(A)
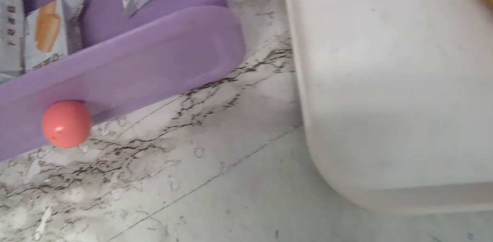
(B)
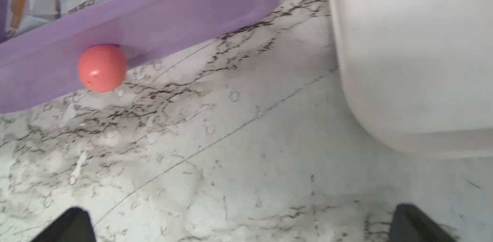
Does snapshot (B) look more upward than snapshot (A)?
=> No.
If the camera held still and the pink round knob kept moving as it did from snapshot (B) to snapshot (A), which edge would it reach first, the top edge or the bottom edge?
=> The bottom edge.
